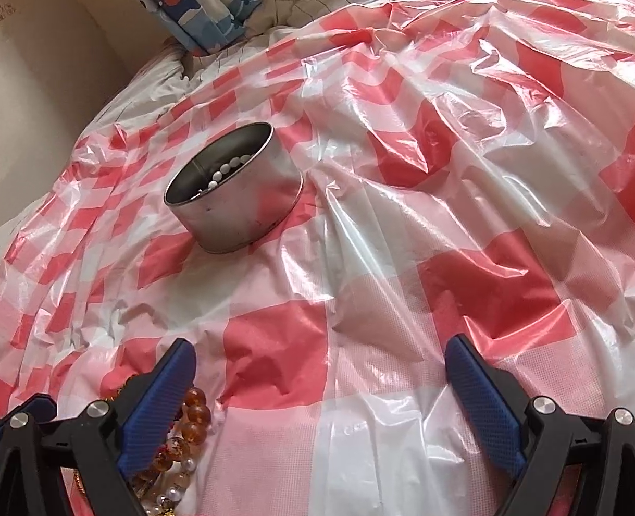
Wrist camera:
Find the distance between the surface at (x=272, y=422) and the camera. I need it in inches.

approx. 4.7 inches

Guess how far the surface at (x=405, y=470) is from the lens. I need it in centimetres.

approx. 8.2 centimetres

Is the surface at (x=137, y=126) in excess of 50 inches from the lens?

nope

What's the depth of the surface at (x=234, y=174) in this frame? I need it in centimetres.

approx. 18.5 centimetres

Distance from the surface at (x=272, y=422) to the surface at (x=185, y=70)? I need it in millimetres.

approx. 957 millimetres

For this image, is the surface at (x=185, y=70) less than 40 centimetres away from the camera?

nope

